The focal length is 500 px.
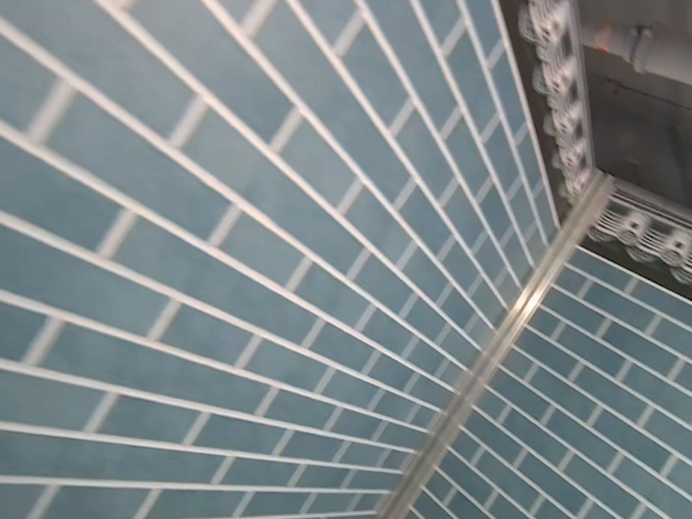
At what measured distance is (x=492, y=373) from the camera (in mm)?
832

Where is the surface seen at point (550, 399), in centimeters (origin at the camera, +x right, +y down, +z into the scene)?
(33.9, 21.9, 76.7)

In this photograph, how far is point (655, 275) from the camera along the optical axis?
74.5 cm

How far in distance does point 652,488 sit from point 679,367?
179mm

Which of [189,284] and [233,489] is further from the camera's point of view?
[233,489]

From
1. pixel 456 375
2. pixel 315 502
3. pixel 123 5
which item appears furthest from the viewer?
pixel 456 375

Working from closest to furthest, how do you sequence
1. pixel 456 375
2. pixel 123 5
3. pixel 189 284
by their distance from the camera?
pixel 123 5 → pixel 189 284 → pixel 456 375

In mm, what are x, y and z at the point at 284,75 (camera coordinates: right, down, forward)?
(-39, -120, 396)

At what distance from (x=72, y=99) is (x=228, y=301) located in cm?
17.4

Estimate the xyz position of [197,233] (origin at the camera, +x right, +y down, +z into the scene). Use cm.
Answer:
(-10.3, -1.4, 39.5)

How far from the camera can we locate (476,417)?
32.37 inches

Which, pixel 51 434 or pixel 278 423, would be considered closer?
pixel 51 434

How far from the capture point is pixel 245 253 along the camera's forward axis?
0.431m

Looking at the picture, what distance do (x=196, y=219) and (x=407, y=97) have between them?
0.222 m

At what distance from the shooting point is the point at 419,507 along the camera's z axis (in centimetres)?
82.3

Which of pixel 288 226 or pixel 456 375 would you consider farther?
pixel 456 375

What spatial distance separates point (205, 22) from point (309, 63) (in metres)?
0.083

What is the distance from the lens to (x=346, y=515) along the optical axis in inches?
30.05

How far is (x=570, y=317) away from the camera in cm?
79.4

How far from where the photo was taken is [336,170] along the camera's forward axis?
0.463m

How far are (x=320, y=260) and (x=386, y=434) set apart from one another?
1.149 feet

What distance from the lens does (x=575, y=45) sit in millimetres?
632

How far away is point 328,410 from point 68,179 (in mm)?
382
